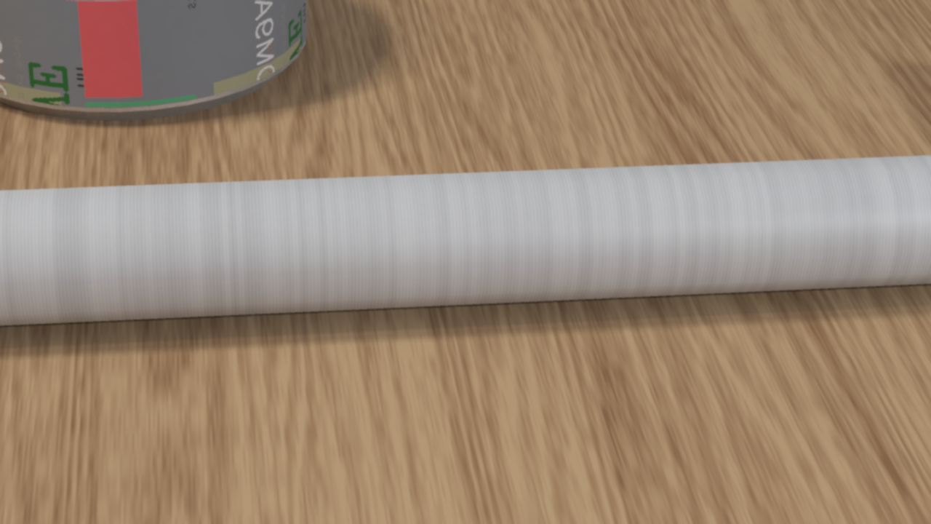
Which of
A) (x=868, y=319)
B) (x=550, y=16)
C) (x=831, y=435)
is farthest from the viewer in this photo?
(x=550, y=16)

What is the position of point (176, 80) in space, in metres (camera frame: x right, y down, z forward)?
(-0.063, -0.040, 0.461)

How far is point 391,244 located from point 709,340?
0.06 metres

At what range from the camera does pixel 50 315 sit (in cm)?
37.9

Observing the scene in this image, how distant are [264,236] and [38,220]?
40mm

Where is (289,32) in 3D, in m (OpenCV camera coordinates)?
(-0.040, -0.053, 0.481)

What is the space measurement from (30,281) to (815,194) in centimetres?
14.4

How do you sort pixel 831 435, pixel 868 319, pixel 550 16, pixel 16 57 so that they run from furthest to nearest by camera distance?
pixel 550 16, pixel 16 57, pixel 868 319, pixel 831 435

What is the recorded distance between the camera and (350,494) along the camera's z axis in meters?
0.34

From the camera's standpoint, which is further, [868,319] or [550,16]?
[550,16]

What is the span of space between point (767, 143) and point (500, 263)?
10.3cm

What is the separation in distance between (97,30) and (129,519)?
0.488 ft

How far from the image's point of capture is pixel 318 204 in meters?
0.38

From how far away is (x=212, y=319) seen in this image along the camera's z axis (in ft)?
1.29

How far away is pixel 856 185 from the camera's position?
392mm

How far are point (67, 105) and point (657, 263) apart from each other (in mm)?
148

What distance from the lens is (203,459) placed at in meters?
0.35

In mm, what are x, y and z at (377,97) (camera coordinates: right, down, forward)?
(-20, -37, 480)

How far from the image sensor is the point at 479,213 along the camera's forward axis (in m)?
0.38

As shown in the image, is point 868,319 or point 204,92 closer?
point 868,319

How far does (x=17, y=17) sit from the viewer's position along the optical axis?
454mm

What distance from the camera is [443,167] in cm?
44.9

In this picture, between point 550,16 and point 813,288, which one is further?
point 550,16
